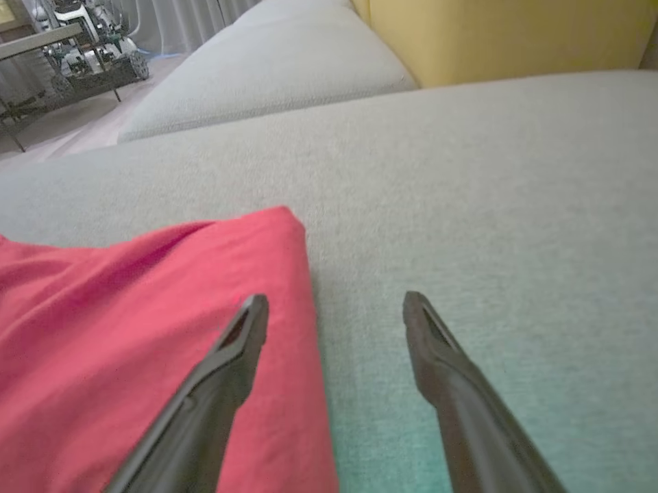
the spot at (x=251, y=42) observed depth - 84.0 centimeters.
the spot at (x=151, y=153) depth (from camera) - 34.5 centimeters.
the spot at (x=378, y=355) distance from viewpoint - 14.3 centimeters.
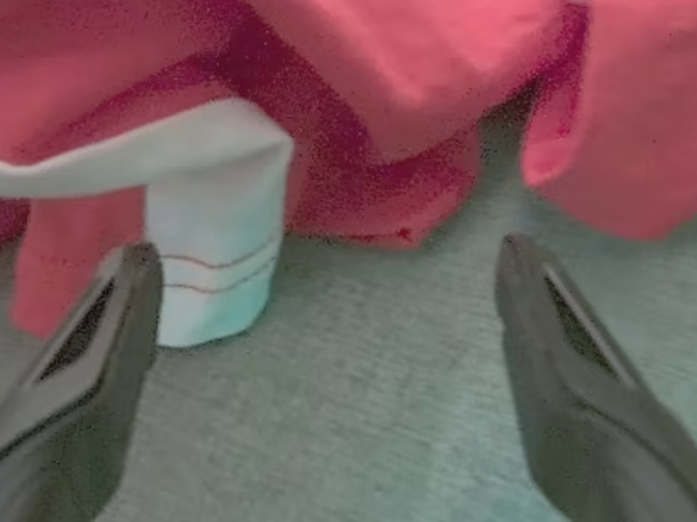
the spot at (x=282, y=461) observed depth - 14.1 centimeters.
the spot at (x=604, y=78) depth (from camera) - 12.7 centimeters.
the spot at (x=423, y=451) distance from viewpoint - 13.8 centimeters.
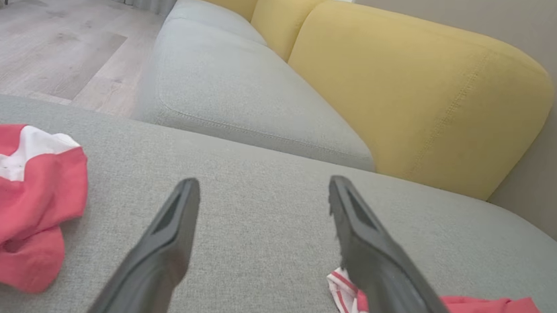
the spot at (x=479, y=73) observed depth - 70.2 centimeters.
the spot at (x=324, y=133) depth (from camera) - 75.8 centimeters.
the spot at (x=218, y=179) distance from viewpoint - 36.7 centimeters.
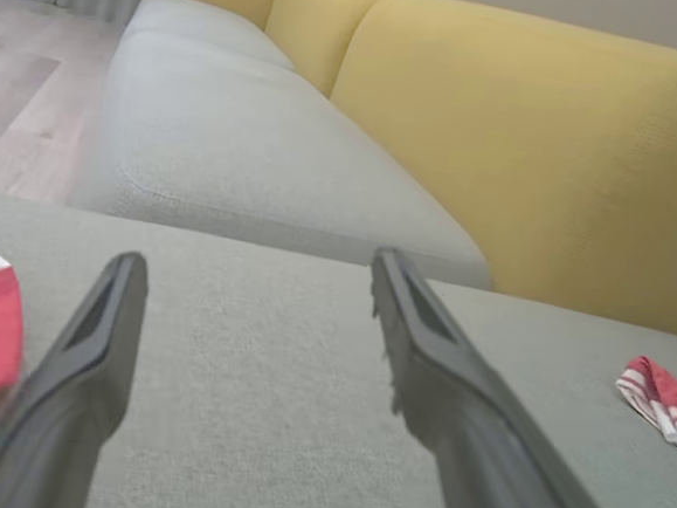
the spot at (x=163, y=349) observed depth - 32.4 centimeters.
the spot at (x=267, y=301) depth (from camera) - 41.7 centimeters.
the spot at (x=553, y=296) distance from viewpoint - 82.4 centimeters.
